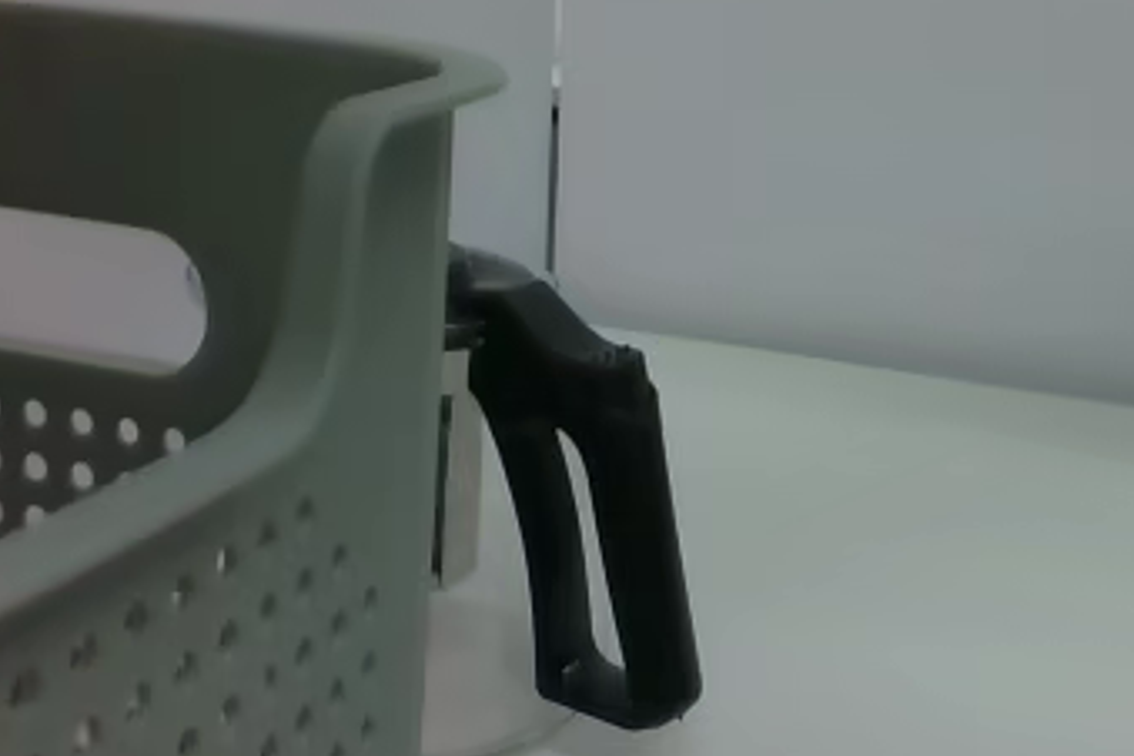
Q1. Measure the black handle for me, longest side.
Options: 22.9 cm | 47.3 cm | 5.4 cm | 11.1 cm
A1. 11.1 cm

